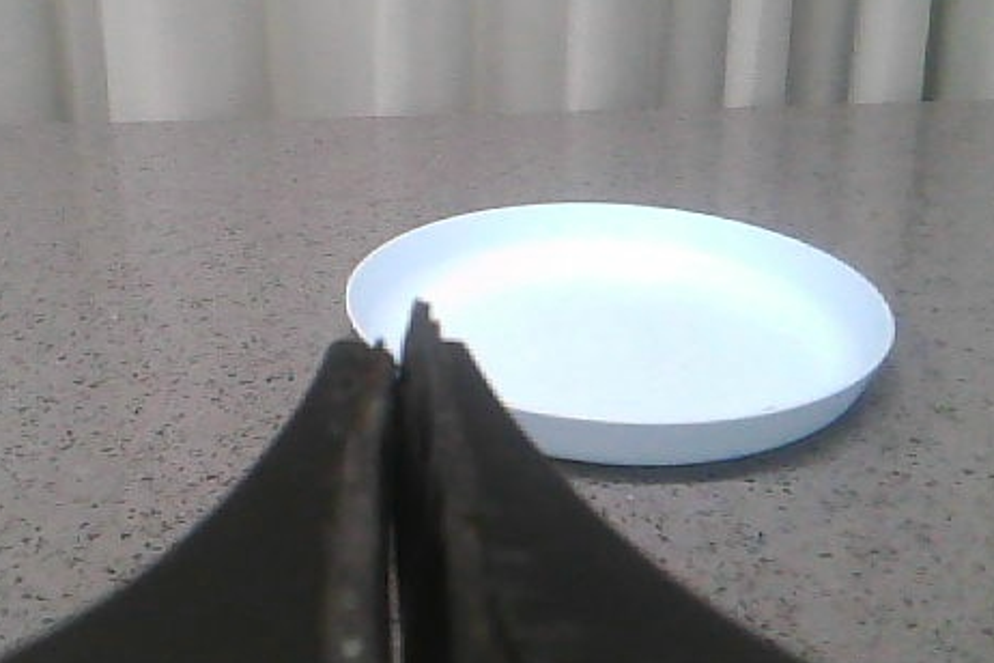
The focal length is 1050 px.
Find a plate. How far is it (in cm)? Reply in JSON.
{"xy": [642, 332], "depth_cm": 39.3}
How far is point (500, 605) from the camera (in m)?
0.068
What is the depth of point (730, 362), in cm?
36.7
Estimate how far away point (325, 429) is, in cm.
9.7
